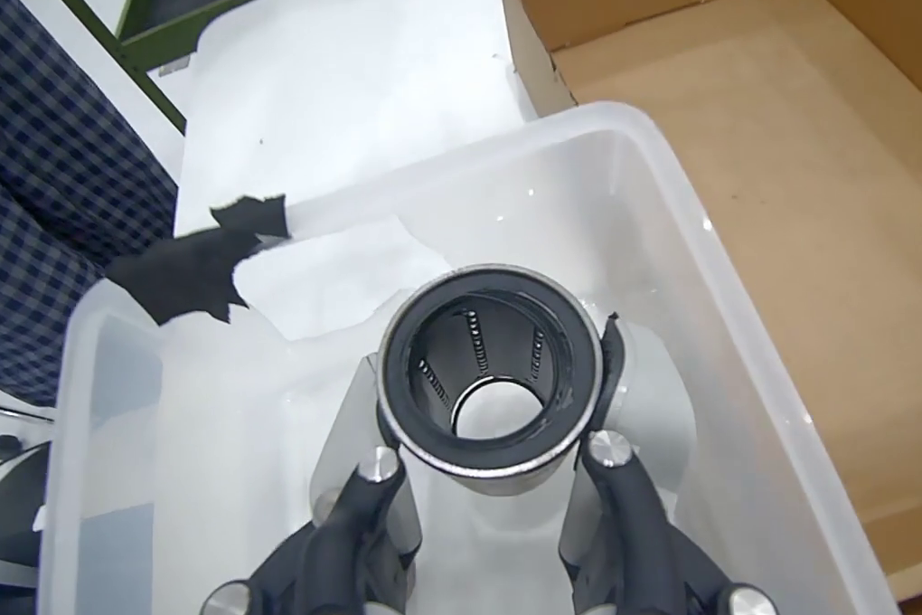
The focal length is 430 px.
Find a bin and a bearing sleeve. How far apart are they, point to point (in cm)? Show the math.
Bin: pixel (720, 261), depth ≈ 10.3 cm
Bearing sleeve: pixel (490, 457), depth ≈ 9.4 cm
Offset in the image plane ≈ 7.2 cm
Depth offset = 10.3 - 9.4 = 0.9 cm
Straight-line distance = √(offset in the image plane² + depth offset²) = √(7.2² + 0.9²) = 7.3 cm
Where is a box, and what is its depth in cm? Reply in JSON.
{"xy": [851, 193], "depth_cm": 20.3}
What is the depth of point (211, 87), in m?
0.344
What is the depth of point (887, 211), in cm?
19.6
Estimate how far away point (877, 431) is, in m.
0.165
